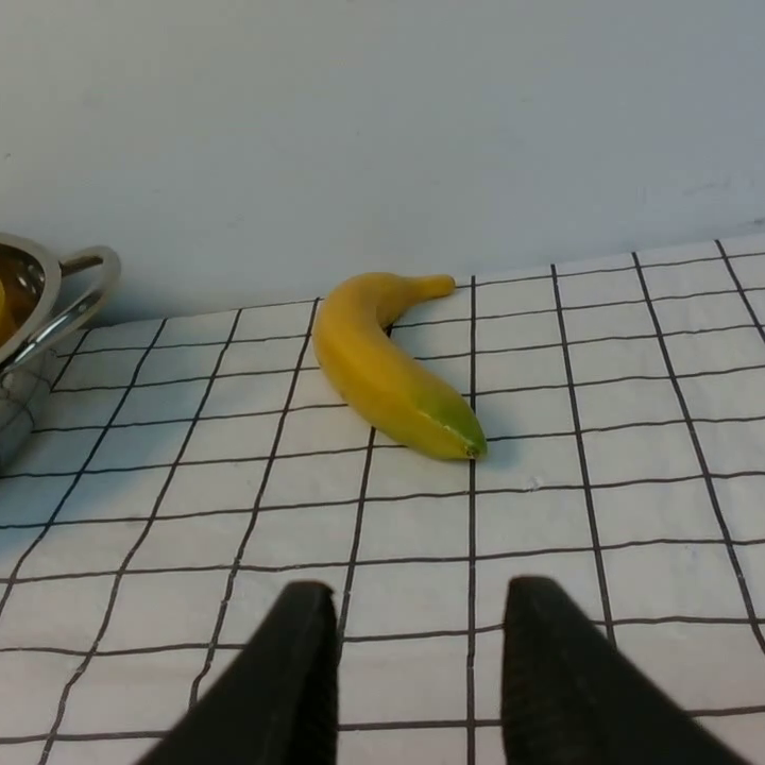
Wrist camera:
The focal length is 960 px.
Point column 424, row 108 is 4 inches above the tabletop.
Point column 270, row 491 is 0 inches above the tabletop.
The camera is 10 inches above the tabletop.
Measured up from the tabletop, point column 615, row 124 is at 3 inches.
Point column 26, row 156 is 4 inches above the tabletop.
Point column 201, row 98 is 5 inches above the tabletop.
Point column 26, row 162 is 4 inches above the tabletop.
